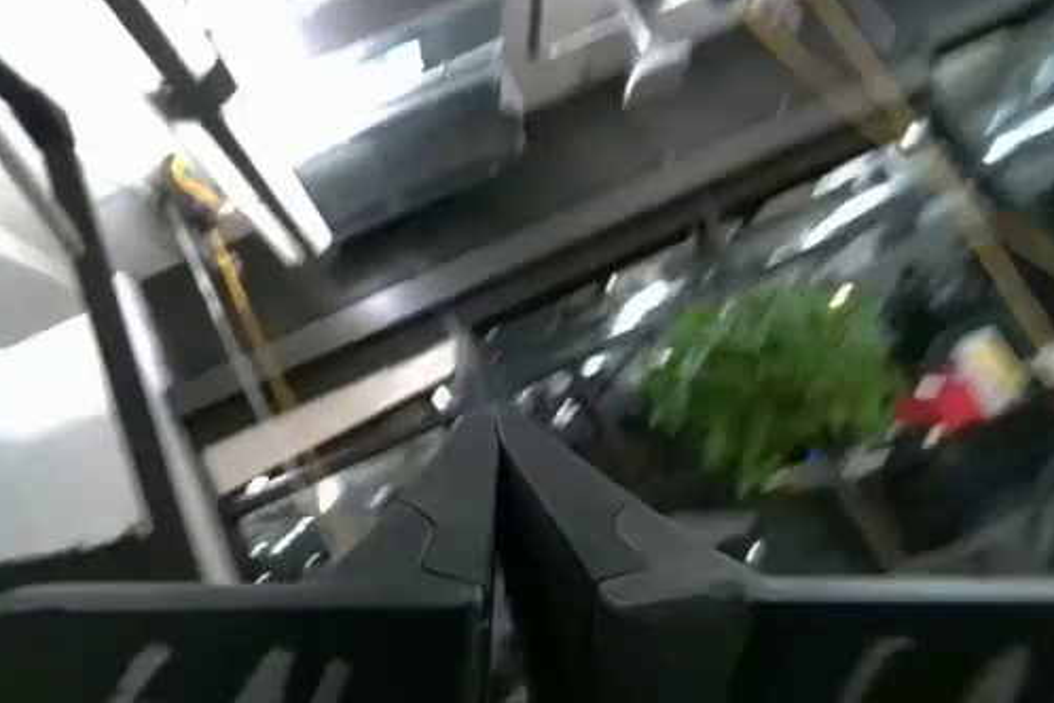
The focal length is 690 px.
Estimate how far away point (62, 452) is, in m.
3.630
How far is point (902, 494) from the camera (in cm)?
325.0
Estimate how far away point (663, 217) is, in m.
3.719
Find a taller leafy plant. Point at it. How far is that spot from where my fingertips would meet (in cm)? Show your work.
Where the fingertips would meet: pixel (500, 441), depth: about 10.9 cm
Taller leafy plant: pixel (771, 386), depth: about 61.7 cm
Forward = object depth - fingertip depth = 61.7 - 10.9 = 50.8 cm
Right of the fingertips: about 29.4 cm
Down from the fingertips: about 3.7 cm
Straight-line distance = sqrt(forward^2 + right^2 + down^2) = sqrt(50.8^2 + 29.4^2 + 3.7^2) = 58.8 cm
